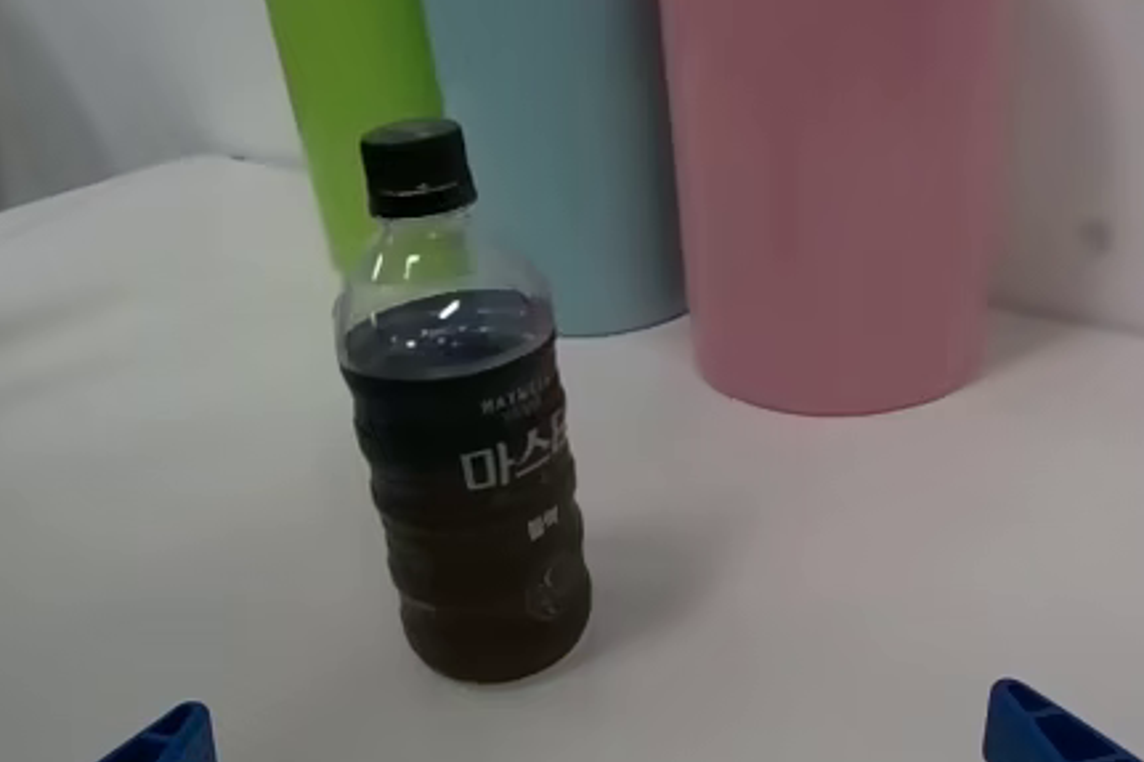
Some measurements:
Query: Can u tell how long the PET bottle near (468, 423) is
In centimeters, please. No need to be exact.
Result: 18 cm.
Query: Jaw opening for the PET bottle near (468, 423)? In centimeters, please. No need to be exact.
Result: 6 cm.
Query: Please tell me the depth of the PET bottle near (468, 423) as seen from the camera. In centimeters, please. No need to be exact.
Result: 31 cm.
